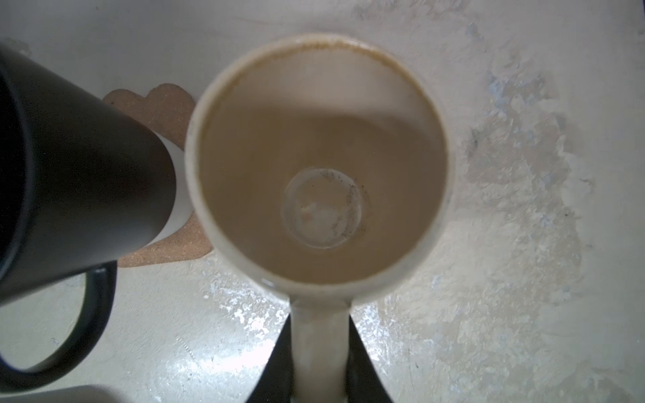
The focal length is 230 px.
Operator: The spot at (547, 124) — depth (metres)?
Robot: 0.172 m.
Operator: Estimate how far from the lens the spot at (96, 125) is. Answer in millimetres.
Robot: 82 mm.
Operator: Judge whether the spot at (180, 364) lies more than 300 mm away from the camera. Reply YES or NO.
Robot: NO.
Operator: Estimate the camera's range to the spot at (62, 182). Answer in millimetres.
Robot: 67 mm.
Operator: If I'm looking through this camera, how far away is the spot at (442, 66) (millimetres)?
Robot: 172 mm.
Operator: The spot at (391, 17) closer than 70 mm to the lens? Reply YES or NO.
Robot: NO.
